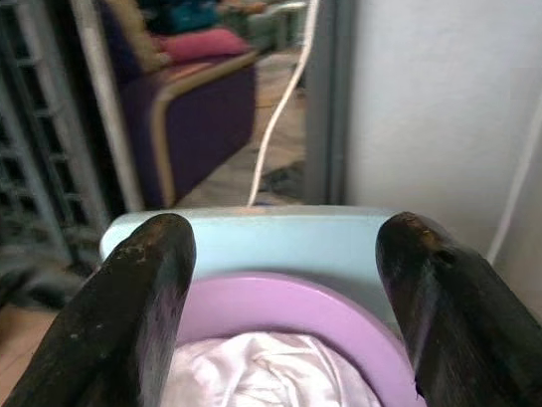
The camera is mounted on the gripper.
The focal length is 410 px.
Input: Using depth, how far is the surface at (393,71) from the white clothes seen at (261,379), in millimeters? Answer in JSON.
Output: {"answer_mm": 553}
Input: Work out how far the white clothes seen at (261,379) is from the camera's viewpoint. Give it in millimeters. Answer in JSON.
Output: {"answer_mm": 376}
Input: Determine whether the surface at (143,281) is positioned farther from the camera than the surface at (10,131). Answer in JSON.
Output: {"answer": false}
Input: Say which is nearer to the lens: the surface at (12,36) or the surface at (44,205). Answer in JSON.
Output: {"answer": "surface at (12,36)"}
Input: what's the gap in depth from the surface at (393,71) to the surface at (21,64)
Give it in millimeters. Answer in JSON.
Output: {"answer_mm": 283}
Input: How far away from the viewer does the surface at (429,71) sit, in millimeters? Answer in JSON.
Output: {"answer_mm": 679}
